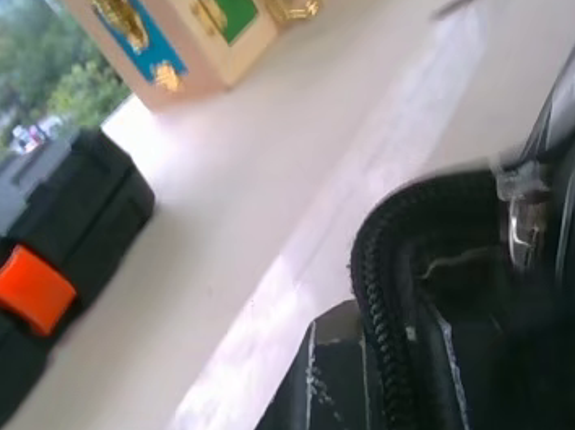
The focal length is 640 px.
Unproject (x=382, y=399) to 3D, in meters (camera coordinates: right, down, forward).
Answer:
(0.009, 0.019, 0.063)

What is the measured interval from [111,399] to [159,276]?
0.249ft

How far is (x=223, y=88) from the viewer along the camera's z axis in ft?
1.55

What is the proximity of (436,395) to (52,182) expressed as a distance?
0.30 m

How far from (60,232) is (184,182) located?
0.09 metres

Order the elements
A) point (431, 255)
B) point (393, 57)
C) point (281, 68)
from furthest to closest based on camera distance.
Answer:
point (281, 68) → point (393, 57) → point (431, 255)

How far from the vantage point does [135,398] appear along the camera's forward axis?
0.25m

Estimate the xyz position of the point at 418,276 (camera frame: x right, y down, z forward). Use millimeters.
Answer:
(17, 8, 84)

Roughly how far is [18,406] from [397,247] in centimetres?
26.6

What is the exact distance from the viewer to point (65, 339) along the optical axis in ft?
1.06

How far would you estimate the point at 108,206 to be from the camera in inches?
13.76

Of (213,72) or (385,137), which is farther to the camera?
(213,72)

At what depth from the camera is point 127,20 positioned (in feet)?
1.53

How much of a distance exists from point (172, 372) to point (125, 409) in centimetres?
2.3

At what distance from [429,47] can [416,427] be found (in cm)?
31.0

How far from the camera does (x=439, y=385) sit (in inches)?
2.53

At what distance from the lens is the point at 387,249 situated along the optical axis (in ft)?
0.28

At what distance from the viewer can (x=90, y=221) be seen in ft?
1.12

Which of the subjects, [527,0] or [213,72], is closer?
[527,0]

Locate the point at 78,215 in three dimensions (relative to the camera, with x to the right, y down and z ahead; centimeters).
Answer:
(-10.5, 0.1, 33.6)

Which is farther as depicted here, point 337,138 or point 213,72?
point 213,72

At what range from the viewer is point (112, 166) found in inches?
14.21

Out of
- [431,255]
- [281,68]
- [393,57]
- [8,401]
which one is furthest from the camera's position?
[281,68]
